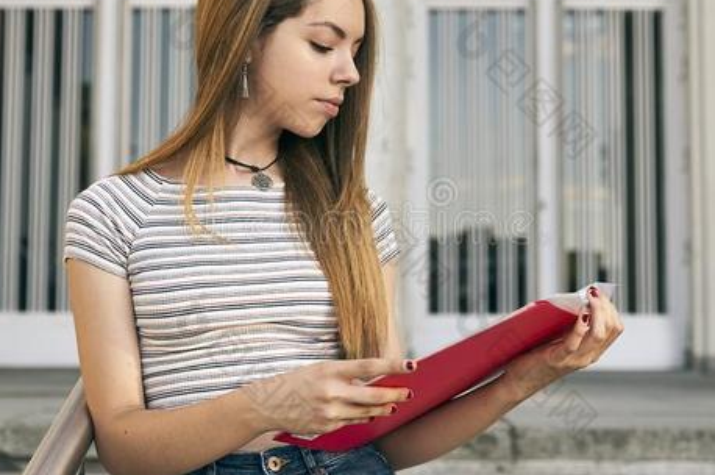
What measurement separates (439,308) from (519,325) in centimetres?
582

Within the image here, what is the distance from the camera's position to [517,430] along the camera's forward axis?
398cm

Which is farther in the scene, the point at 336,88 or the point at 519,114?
the point at 519,114

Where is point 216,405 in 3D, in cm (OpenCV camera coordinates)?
(-17, 20, 129)

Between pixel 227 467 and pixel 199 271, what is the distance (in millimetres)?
256

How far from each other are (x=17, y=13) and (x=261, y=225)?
6.35 m

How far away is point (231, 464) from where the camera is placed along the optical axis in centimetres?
139

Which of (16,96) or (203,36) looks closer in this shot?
(203,36)

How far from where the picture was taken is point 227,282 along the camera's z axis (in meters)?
1.44

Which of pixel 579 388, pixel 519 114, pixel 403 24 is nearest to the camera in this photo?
pixel 403 24

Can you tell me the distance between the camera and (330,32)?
4.91 feet

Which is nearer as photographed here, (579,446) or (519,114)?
(579,446)

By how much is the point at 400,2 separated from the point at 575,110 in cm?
273

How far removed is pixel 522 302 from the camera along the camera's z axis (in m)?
7.07

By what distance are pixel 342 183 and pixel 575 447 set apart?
2.61 meters

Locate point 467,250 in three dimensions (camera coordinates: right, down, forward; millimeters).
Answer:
(722, 87, 7109)

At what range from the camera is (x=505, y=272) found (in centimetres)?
707

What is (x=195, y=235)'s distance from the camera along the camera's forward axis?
1.45 m

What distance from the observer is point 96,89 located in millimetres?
7236

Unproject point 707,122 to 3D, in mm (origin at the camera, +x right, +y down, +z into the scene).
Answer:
(2236, -732, 6871)

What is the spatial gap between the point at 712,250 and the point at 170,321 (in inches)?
236

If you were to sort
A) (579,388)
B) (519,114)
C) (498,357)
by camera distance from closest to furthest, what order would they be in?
(498,357), (579,388), (519,114)

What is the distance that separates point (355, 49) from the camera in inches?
61.3
